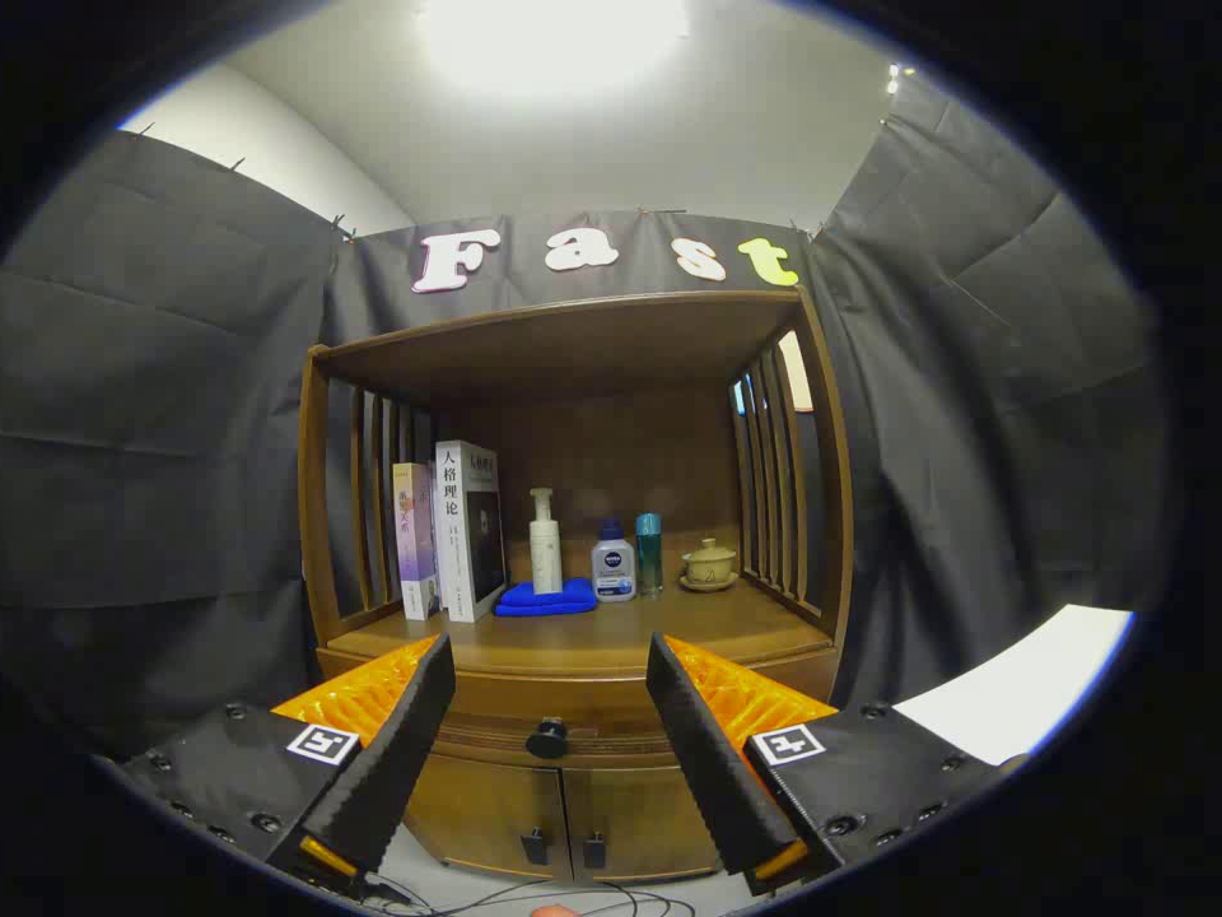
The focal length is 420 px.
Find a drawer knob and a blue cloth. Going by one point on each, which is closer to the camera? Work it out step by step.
Drawer knob: pixel (544, 743), depth ≈ 29.3 cm
Blue cloth: pixel (521, 603), depth ≈ 52.1 cm
Depths: 29.3 < 52.1
Answer: drawer knob
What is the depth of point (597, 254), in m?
1.277
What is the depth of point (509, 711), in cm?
33.6
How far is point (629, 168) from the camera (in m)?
1.859
